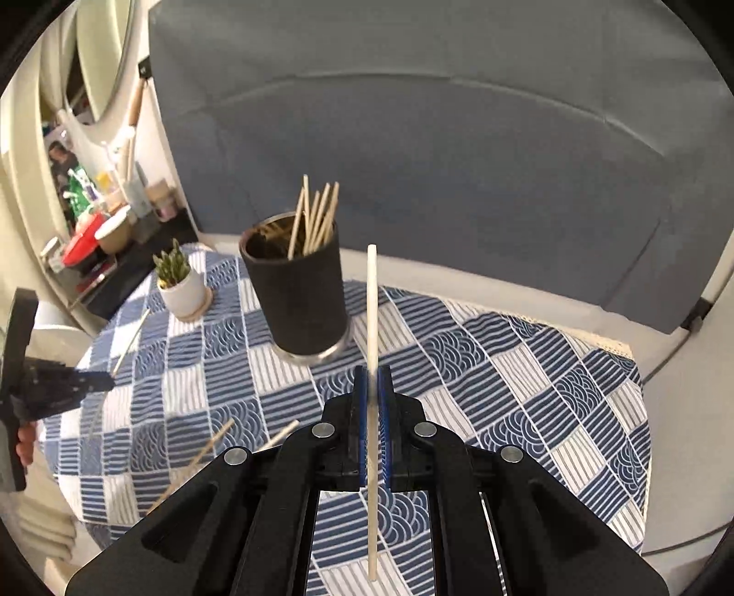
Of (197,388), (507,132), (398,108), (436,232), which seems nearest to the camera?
(507,132)

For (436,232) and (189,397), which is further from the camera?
(436,232)

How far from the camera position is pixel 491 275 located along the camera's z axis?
44.1cm

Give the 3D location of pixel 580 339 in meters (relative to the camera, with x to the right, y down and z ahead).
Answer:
(0.336, 0.054, 0.347)

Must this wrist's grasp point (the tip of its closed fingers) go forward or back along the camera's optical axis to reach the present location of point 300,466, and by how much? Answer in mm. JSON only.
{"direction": "back", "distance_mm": 67}

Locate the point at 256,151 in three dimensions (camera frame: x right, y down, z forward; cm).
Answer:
(-18.7, -26.2, 40.4)

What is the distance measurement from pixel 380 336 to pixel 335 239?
16.1 centimetres

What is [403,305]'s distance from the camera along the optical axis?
419 millimetres

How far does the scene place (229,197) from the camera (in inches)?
19.69

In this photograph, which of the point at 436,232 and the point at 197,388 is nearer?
the point at 197,388

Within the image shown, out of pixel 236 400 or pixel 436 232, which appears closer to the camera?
pixel 236 400

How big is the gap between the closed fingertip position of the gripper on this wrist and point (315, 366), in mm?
236

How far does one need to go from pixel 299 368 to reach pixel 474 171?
1.145 ft

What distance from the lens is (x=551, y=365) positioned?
33.0 cm

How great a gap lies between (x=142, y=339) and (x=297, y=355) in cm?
30.3

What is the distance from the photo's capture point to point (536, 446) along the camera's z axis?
0.850ft

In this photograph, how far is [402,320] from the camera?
1.315 ft

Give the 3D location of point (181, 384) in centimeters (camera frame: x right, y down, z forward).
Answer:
(-26.1, 11.2, 32.6)

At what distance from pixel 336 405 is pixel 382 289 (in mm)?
355

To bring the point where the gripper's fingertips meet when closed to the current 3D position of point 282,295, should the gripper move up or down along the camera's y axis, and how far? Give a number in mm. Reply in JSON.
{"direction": "up", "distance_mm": 46}

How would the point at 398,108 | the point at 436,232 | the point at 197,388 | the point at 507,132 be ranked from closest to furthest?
the point at 507,132, the point at 398,108, the point at 197,388, the point at 436,232

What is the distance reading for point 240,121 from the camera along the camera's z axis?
367 millimetres

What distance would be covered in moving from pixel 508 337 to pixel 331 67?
44.7 centimetres

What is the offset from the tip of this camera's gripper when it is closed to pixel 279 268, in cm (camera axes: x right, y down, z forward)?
(-8.0, -7.0, 11.9)

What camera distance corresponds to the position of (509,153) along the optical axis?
0.29 m

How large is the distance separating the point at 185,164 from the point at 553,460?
2.691 ft

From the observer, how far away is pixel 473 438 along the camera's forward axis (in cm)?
27.7
